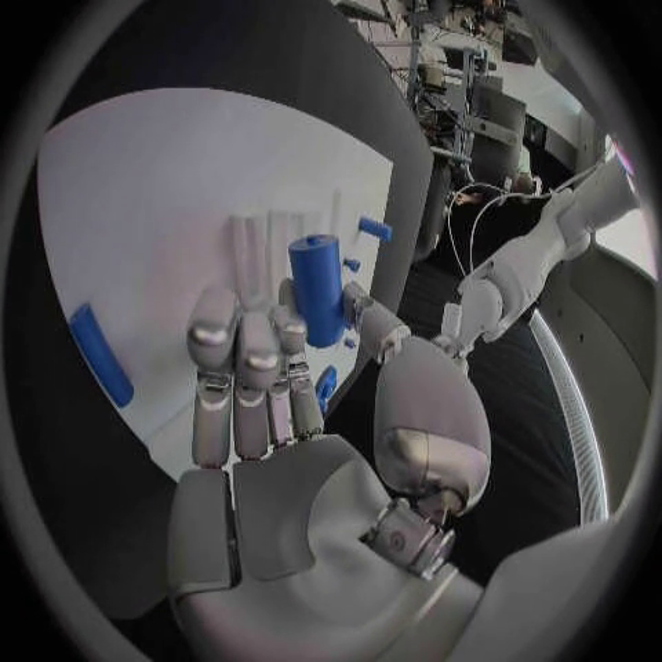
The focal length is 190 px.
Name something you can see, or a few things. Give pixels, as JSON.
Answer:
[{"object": "blue cylinder", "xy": [319, 287]}]

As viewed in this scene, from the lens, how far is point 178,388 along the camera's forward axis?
0.357 ft

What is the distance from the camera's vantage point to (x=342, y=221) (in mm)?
194

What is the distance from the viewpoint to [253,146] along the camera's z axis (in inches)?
3.60

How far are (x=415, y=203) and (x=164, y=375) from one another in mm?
604

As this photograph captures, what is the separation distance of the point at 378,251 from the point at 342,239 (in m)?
0.155

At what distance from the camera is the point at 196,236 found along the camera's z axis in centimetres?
8.8

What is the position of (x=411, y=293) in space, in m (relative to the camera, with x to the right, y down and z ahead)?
(0.887, -0.305, 1.783)

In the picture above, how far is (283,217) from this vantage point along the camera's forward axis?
0.134 m

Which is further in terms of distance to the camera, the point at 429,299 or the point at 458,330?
the point at 429,299

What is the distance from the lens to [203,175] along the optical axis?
0.077 m

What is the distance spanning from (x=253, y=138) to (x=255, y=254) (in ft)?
0.217

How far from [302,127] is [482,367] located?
1.793 meters

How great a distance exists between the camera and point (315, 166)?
136mm

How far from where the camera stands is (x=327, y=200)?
16.5 cm

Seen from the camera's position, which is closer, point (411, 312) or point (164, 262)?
point (164, 262)

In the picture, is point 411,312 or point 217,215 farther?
point 411,312

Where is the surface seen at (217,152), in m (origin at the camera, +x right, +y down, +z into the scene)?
(-0.063, -0.082, 0.077)
